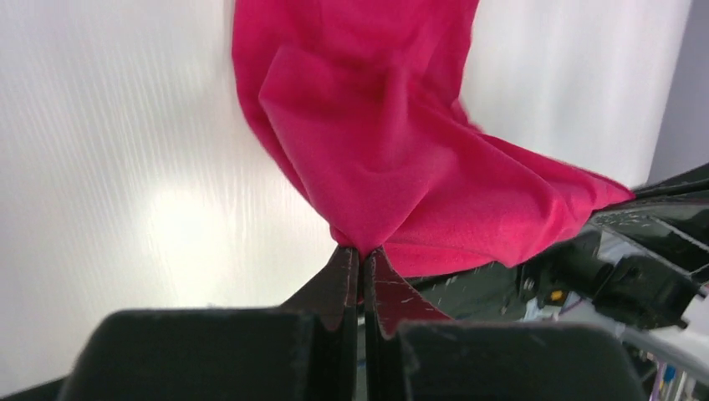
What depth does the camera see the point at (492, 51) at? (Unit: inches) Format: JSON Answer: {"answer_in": 14}
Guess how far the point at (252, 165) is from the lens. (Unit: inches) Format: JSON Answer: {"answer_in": 11}
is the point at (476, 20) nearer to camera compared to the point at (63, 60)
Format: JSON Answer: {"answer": false}
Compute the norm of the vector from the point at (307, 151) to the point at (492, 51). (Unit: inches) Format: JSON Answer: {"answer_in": 10}
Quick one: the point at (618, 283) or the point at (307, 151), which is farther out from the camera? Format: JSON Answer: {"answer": "point at (618, 283)"}
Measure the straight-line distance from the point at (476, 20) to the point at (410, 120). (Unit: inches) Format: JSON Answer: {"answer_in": 7}
